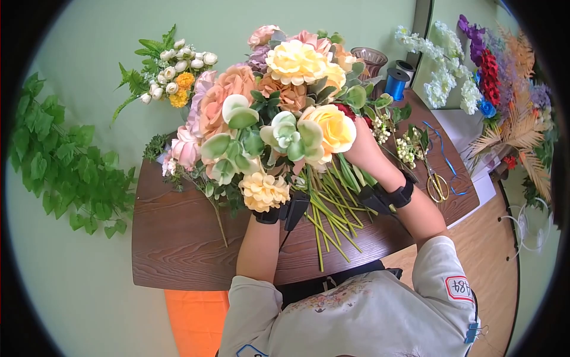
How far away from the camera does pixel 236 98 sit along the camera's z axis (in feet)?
0.378

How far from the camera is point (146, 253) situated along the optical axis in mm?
430

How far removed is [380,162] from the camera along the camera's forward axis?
0.762ft

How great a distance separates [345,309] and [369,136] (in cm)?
24.8

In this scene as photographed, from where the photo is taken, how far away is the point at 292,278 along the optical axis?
36.3 cm

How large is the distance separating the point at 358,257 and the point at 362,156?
24.3cm

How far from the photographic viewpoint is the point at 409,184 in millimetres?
234

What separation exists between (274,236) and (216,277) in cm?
22.0

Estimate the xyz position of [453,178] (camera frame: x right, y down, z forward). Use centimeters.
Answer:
(51.0, -1.3, 38.6)

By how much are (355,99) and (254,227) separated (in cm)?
23.5

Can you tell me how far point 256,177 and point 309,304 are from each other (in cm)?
22.8

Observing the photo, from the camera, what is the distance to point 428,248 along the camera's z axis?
0.227m

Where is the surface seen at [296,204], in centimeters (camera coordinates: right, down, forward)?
(1.5, 3.4, 28.5)

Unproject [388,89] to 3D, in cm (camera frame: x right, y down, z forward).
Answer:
(37.9, -34.8, 54.1)

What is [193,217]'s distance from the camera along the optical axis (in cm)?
45.9

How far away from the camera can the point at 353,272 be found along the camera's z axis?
0.479 metres

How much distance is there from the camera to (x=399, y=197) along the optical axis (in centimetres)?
23.8
